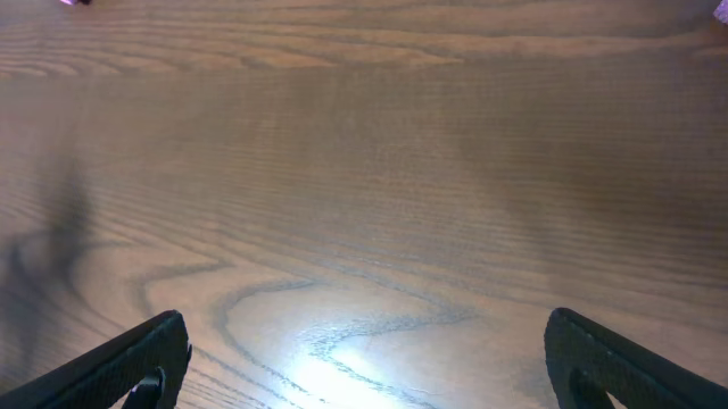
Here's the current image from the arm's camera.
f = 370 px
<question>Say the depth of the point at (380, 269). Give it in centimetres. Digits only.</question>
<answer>26.2</answer>
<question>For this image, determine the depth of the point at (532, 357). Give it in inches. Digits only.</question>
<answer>8.6</answer>
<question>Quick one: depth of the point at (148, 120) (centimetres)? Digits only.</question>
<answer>37.4</answer>
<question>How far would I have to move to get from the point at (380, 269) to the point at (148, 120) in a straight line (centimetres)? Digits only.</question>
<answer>28.8</answer>
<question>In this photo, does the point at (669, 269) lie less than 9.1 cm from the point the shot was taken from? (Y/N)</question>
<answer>N</answer>
